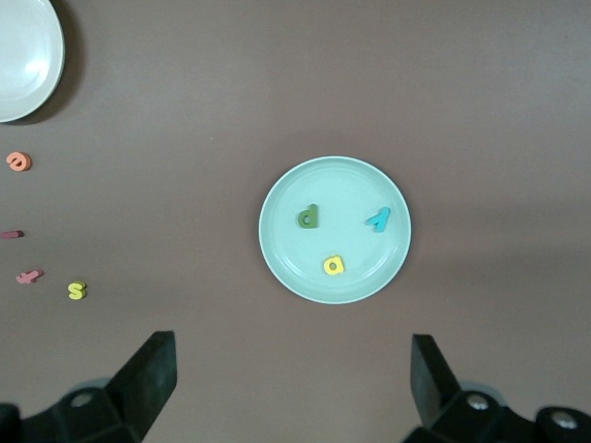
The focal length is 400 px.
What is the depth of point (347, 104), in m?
0.52
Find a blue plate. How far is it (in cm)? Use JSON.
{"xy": [335, 215], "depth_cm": 54.2}
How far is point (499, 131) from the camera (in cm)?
52.2
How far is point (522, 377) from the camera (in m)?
0.57
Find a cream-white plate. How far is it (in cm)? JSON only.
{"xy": [25, 27], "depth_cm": 51.4}
